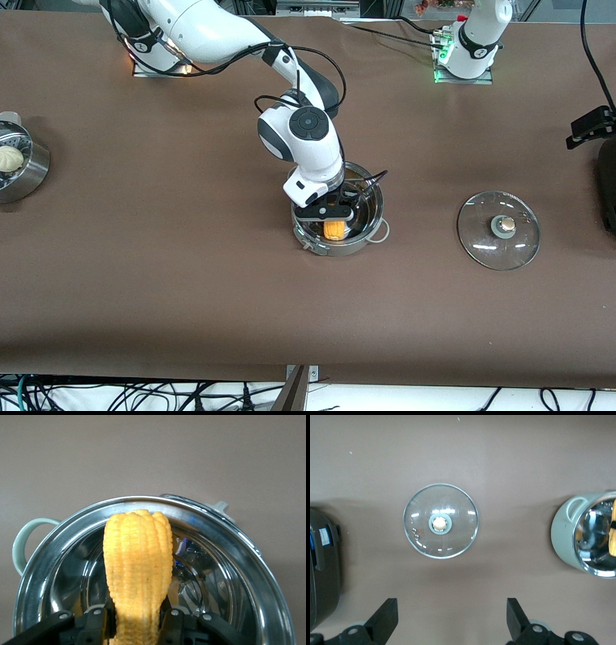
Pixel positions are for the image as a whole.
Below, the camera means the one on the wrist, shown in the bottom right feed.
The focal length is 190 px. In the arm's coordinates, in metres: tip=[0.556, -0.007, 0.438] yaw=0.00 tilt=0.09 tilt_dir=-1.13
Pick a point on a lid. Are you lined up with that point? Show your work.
Lid: pixel (440, 527)
Where the gripper would land: (455, 528)
Gap right in the image ≈ -0.045 m
Gap up in the image ≈ 0.012 m
Image right, in the arm's axes = (cos(yaw), sin(yaw)) = (cos(0.00), sin(0.00)) = (1.000, 0.000)
Image up, in the arm's axes = (-sin(yaw), cos(yaw)) = (0.000, 1.000)
Move = gap right * image right + gap up * image up = -0.045 * (1.000, 0.000) + 0.012 * (0.000, 1.000) = (-0.045, 0.012) m
Goal = tip + move = (0.556, -0.007) + (-0.045, 0.012) = (0.511, 0.005) m
Length of the move = sqrt((-0.045)^2 + 0.012^2) = 0.047 m
Lined up (within 0.02 m)? 0.047 >= 0.02, so no
